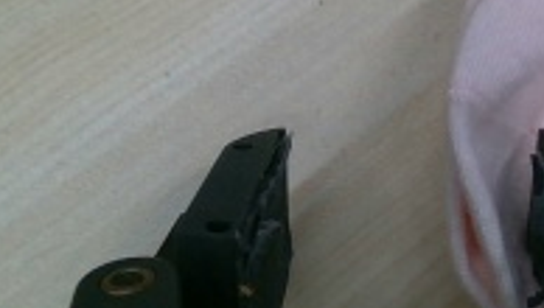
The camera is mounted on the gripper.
Q: Please report the distance between the lens and point <113, 166>.
A: approximately 4.8 inches
Q: Find which of point <486, 169> and point <74, 74> lies farther from the camera.
A: point <74, 74>
Q: In three-dimensional space, how far apart are point <57, 219> and point <74, 74>?
A: approximately 1.2 inches
Q: Please determine how far apart point <144, 228> and point <113, 166> are.
A: approximately 0.5 inches
Q: what is distance of point <273, 177> to the camera
A: approximately 3.5 inches
